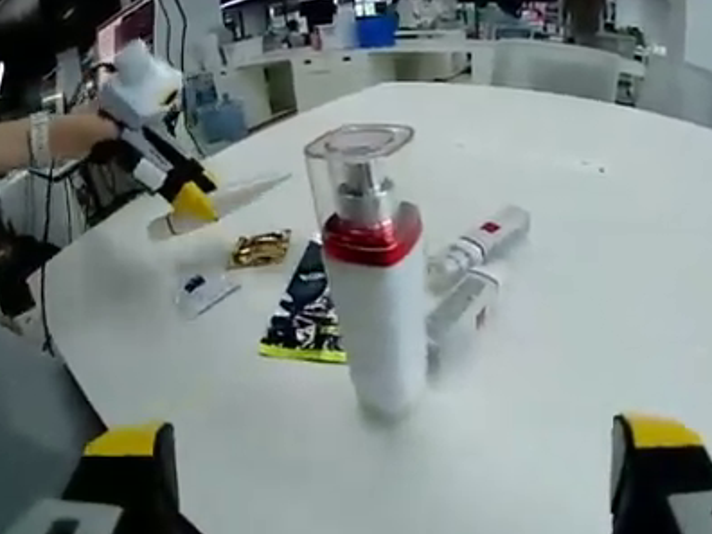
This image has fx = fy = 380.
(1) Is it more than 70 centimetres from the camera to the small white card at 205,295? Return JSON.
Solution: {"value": false}
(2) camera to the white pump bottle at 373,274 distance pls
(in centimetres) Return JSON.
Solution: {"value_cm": 15.3}
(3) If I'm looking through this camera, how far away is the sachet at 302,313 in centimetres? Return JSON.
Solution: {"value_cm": 30.3}
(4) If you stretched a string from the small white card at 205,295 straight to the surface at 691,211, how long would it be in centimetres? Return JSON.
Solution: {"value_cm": 58.4}
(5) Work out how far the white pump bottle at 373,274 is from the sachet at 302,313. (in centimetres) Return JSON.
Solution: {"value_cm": 16.2}
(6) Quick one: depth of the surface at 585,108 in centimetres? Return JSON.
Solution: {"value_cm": 73.9}
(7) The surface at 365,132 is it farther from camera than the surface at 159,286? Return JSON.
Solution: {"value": false}
